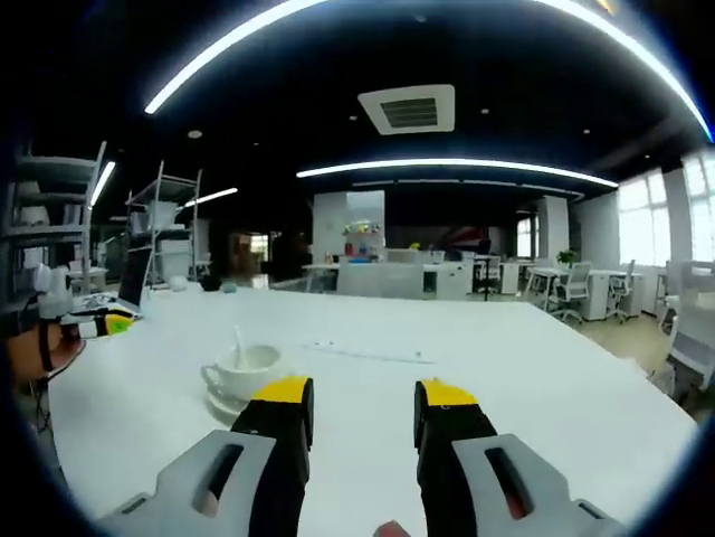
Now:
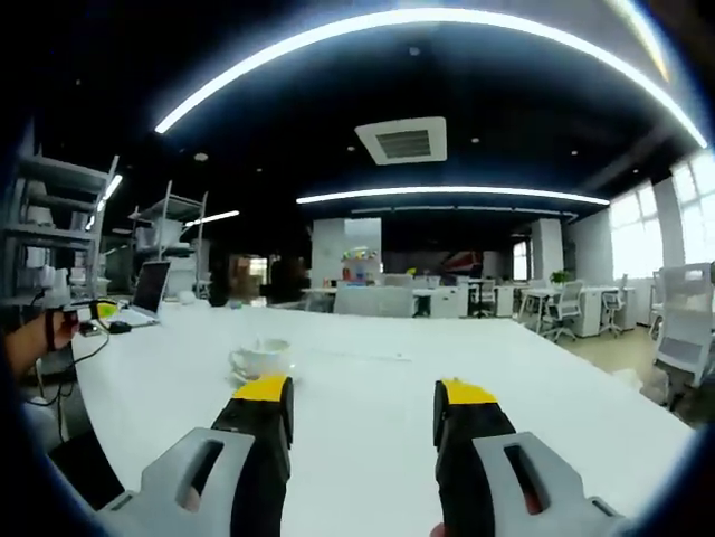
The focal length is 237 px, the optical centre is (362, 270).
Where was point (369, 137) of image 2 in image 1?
[372, 105]
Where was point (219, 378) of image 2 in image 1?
[196, 397]
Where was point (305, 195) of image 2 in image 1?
[305, 168]
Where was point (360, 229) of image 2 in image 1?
[363, 202]
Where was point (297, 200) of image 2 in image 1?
[297, 174]
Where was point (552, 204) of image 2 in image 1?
[559, 182]
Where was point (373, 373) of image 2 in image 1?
[393, 383]
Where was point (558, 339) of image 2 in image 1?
[564, 321]
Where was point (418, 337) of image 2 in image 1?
[437, 325]
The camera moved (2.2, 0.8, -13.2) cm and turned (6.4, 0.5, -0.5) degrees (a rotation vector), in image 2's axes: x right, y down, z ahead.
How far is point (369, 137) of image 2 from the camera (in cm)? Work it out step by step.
Same point in image 1: (372, 105)
Lens distortion: too large to triangulate
Estimated depth ≈ 226.9 cm
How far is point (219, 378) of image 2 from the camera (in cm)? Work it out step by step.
Same point in image 1: (196, 397)
Lens distortion: too large to triangulate
Estimated depth ≈ 36.1 cm
